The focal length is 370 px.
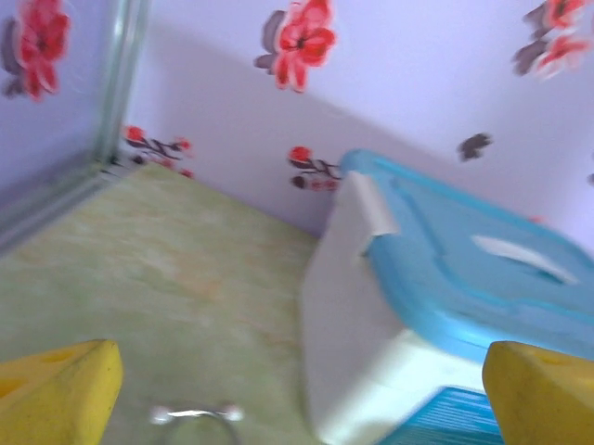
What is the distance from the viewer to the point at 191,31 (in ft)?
1.518

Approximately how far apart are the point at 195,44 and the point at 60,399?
486 mm

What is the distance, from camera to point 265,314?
1.283 ft

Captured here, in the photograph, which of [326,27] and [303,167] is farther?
[303,167]

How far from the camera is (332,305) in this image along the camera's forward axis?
0.319m

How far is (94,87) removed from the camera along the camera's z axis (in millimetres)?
476

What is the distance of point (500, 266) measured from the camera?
0.912ft

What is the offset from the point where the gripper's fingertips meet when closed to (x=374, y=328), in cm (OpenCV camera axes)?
(5.0, 4.1, 14.6)

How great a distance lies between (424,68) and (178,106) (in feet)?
1.088

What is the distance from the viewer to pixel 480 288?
231 mm

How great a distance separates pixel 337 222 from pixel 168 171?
32.1 centimetres

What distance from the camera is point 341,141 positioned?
506mm

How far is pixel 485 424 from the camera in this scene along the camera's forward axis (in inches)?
10.76

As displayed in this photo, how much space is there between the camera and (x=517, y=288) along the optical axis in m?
0.257

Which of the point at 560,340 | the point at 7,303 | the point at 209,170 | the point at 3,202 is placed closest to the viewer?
the point at 560,340

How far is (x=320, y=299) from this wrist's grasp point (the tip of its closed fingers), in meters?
0.260

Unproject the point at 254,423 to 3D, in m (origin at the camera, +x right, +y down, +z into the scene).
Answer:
(-0.034, 0.161, 0.290)

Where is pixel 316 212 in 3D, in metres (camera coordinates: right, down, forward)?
(0.031, -0.015, 0.561)

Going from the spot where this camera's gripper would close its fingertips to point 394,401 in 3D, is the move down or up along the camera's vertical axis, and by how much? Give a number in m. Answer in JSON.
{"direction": "down", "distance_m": 0.096}

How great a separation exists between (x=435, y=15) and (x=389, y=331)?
0.383 m

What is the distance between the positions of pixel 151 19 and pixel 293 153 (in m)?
0.250

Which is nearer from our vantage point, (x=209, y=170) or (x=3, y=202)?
(x=3, y=202)

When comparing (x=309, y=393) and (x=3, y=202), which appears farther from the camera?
(x=3, y=202)

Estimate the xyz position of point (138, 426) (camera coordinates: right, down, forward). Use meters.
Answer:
(-0.111, 0.144, 0.253)

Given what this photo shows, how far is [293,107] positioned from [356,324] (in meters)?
0.327

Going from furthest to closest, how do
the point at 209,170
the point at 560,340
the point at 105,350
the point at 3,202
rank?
the point at 209,170 → the point at 3,202 → the point at 560,340 → the point at 105,350

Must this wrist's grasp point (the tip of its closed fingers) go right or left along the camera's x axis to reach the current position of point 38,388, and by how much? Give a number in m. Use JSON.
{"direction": "left", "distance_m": 0.049}
